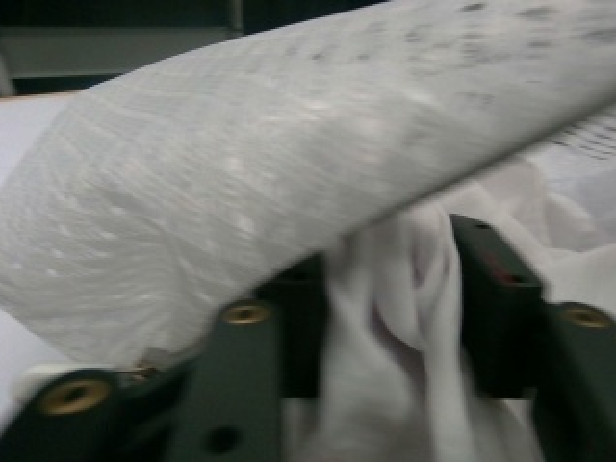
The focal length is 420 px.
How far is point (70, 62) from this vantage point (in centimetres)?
142.2

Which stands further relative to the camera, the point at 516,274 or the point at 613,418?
the point at 516,274

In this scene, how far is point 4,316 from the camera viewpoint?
180 millimetres

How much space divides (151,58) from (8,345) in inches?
62.07

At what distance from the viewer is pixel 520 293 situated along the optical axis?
0.07 metres

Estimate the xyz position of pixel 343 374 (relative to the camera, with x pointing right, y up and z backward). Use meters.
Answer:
(0.007, -0.027, -0.079)

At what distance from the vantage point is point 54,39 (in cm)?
136.6

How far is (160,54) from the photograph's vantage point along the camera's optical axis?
153.8 cm

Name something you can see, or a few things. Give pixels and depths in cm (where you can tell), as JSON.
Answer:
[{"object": "mesh bag", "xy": [230, 174]}, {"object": "white cloth", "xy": [393, 318], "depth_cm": 8.3}]

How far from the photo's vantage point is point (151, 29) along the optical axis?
4.866ft

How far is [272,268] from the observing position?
3.22 inches

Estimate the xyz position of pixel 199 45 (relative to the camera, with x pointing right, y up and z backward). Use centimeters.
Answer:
(-39.4, 68.2, -157.4)

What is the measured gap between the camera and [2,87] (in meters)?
1.34

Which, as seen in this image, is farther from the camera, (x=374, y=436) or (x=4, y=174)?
(x=4, y=174)

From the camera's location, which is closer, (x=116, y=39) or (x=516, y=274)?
(x=516, y=274)

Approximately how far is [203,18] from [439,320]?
1686 millimetres

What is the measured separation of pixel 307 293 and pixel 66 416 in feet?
0.13

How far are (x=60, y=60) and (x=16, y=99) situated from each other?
128.8cm
